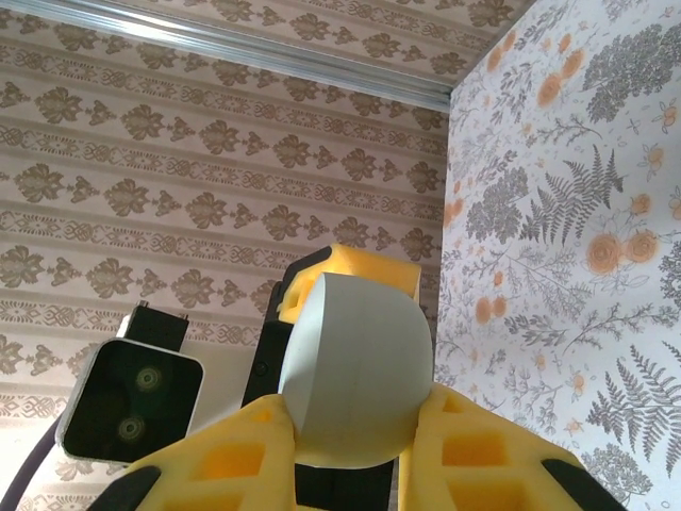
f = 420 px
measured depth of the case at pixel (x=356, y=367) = 0.083 meters
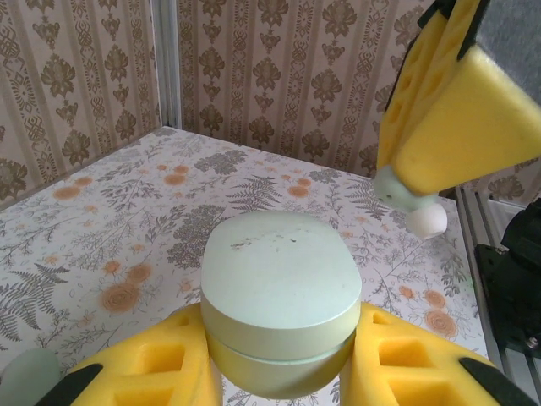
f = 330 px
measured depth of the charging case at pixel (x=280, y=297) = 0.069 meters
